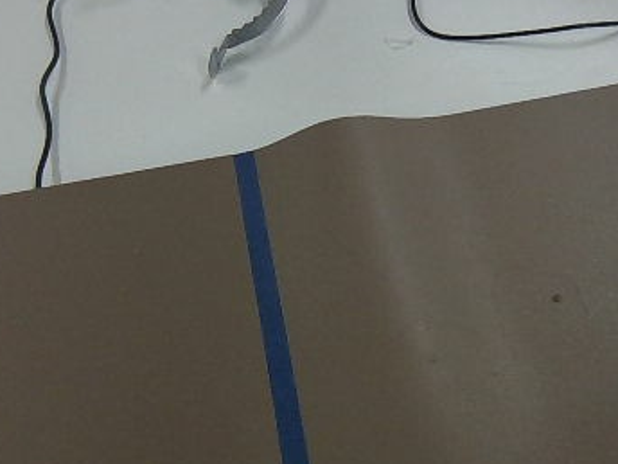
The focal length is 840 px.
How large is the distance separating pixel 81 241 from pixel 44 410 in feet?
0.272

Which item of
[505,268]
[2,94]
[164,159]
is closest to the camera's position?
[505,268]

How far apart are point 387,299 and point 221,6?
365 millimetres

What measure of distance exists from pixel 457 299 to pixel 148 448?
0.458ft

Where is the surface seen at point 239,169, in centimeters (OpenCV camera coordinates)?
(-3.3, -3.0, 41.1)

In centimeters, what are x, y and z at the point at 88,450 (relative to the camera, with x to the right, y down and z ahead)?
(-8.5, 8.5, 33.4)

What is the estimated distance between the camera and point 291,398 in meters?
0.337

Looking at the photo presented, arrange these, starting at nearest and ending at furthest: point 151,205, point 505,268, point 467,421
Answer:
point 467,421 < point 505,268 < point 151,205

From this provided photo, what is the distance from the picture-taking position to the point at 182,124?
581mm

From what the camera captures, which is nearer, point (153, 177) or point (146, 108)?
point (153, 177)

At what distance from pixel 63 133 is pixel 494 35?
0.309 metres

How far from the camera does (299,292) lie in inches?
14.43

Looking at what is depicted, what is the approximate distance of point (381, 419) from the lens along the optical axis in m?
0.327

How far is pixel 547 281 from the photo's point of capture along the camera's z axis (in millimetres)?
356

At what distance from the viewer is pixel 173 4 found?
655 millimetres

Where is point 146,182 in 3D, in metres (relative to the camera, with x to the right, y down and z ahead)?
(-0.077, -0.023, 0.412)

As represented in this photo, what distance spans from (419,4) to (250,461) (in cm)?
41.6

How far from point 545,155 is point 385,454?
169 mm

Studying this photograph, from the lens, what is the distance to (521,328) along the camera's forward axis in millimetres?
344

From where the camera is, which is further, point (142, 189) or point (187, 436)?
point (142, 189)

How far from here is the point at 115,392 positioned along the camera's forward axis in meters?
0.347

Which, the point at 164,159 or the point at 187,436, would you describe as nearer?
the point at 187,436

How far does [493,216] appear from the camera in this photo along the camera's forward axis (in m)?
0.379
